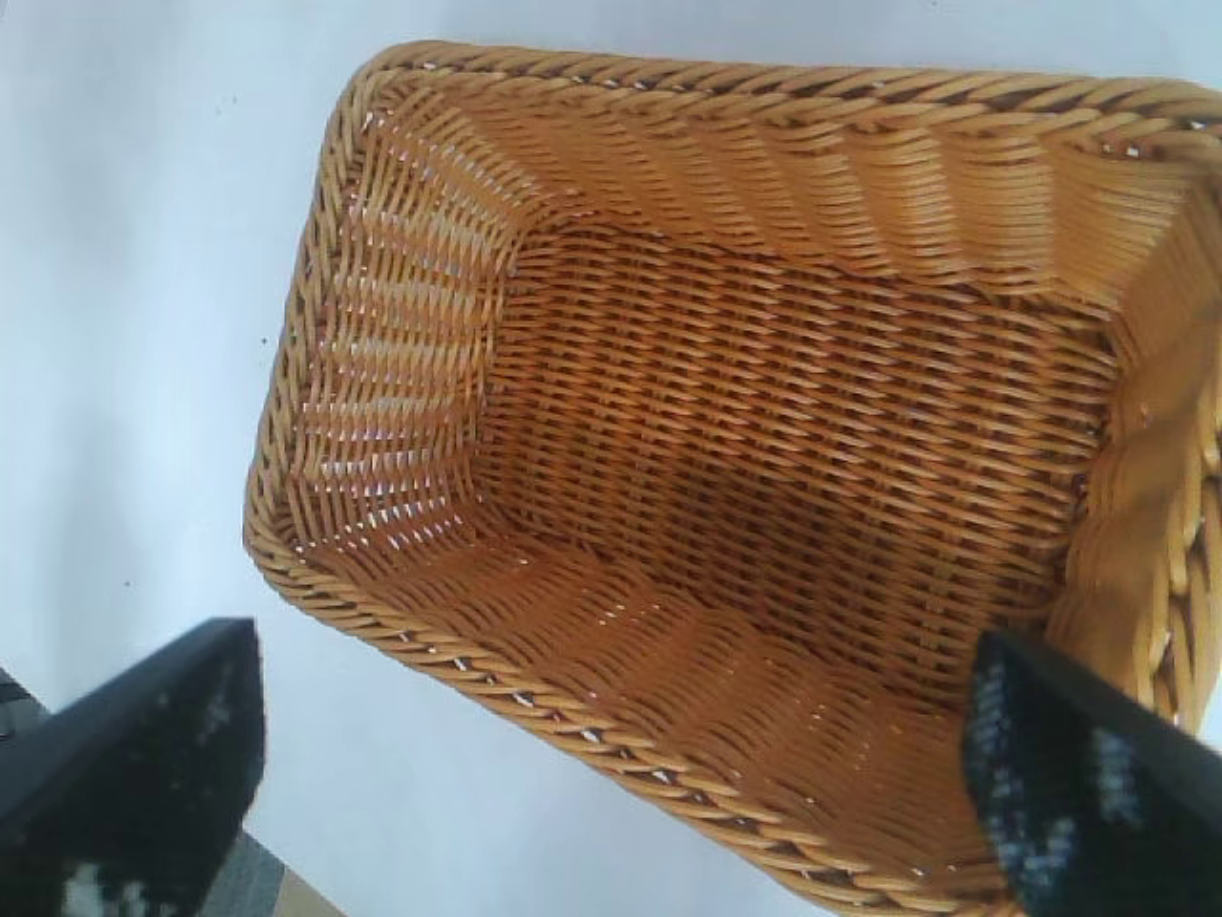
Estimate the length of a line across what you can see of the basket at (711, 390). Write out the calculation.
Real size ≈ 19.3 cm
Edge pixels: (718, 841), (759, 67)
Size in the image = √((759 − 718)² + (841 − 67)²) = 775 px
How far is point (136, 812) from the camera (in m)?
0.092
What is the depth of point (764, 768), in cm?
25.4
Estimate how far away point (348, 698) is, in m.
0.430
